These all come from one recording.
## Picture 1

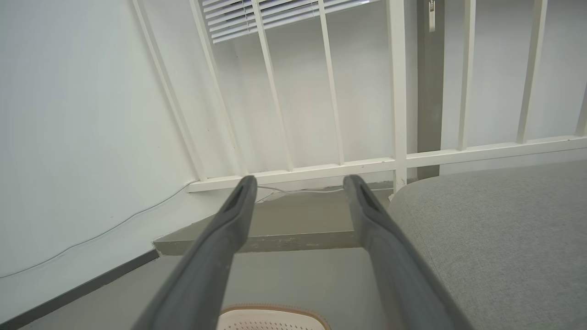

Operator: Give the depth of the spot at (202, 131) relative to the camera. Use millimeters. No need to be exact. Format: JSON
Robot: {"value_mm": 946}
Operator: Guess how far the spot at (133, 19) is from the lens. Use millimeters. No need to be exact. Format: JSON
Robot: {"value_mm": 748}
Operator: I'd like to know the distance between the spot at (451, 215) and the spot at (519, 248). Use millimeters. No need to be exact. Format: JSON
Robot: {"value_mm": 100}
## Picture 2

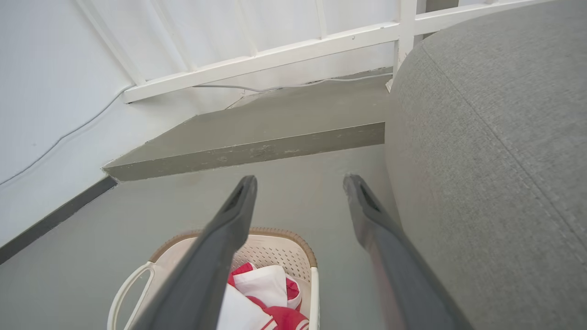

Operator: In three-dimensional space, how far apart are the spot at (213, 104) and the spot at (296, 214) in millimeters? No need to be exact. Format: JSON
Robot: {"value_mm": 636}
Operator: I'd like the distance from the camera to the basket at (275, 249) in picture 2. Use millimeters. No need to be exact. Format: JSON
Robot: {"value_mm": 371}
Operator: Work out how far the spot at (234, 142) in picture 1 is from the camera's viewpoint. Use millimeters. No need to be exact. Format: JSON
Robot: {"value_mm": 862}
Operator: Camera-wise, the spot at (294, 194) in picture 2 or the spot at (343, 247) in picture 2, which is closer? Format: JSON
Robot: {"value": "spot at (343, 247) in picture 2"}
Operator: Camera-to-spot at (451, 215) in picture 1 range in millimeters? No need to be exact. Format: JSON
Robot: {"value_mm": 358}
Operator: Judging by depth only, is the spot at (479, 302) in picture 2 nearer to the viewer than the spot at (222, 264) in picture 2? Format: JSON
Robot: {"value": false}
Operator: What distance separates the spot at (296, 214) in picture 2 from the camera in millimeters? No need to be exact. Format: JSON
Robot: {"value_mm": 518}
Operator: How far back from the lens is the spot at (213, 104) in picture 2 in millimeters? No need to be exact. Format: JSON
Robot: {"value_mm": 918}
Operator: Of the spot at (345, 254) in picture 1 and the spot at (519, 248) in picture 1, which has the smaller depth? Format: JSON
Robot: {"value": "spot at (519, 248) in picture 1"}
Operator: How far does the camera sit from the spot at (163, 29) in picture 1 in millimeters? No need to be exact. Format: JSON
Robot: {"value_mm": 799}
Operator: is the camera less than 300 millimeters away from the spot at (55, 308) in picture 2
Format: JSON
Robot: {"value": false}
